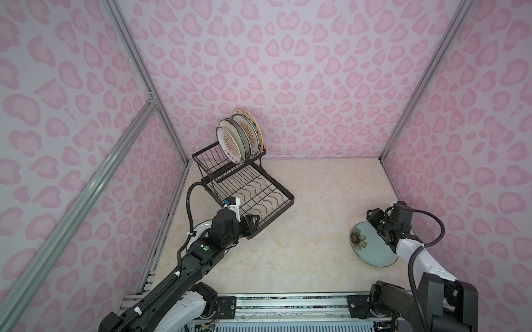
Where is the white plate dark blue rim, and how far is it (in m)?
(243, 133), 0.823 m
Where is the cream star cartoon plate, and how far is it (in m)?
(236, 111), 0.901 m
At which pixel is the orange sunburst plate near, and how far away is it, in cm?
(227, 145), 95.9 cm
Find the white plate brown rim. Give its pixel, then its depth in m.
(225, 124), 0.835 m
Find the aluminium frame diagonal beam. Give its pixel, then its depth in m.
(86, 187), 0.614 m
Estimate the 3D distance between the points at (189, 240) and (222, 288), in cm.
29.2
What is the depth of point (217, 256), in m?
0.56
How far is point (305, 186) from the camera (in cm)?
109.6
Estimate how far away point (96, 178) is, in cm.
63.7
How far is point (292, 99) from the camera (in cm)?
99.2
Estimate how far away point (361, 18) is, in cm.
75.7
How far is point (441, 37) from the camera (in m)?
0.79
